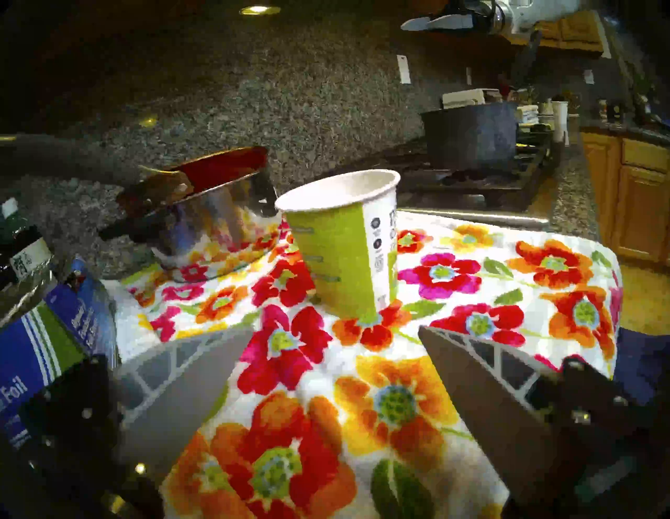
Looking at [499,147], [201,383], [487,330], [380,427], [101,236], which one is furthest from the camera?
[499,147]

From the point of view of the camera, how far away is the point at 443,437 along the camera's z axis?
10.3 centimetres

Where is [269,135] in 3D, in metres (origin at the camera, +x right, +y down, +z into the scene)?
(-0.157, -0.303, 0.594)

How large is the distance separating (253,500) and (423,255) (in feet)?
0.742

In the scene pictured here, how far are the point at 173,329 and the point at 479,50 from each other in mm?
1970

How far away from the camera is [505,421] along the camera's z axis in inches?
2.23

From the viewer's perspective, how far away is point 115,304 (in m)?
0.257

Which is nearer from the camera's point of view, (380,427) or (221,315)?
(380,427)

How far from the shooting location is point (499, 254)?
0.215 meters

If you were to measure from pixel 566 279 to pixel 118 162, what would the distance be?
13.83 inches

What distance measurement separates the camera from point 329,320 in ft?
0.634

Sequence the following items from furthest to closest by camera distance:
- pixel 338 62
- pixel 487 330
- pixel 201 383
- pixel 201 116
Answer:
pixel 338 62
pixel 201 116
pixel 487 330
pixel 201 383

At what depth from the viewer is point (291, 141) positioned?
2.098 feet

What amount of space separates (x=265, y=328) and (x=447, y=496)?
0.520 ft

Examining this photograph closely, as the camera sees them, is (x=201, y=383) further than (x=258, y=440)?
No

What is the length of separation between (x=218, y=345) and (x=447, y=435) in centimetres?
10.5

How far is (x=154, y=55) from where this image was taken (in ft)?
1.250

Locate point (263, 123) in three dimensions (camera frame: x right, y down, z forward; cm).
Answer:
(-16.7, -32.7, 57.9)

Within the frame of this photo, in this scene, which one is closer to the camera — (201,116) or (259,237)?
(259,237)

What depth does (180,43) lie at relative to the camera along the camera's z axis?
0.407 metres

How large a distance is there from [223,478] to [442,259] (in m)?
0.227

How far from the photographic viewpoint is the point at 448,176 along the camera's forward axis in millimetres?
408

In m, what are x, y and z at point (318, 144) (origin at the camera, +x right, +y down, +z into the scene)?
(-0.043, -0.328, 0.701)
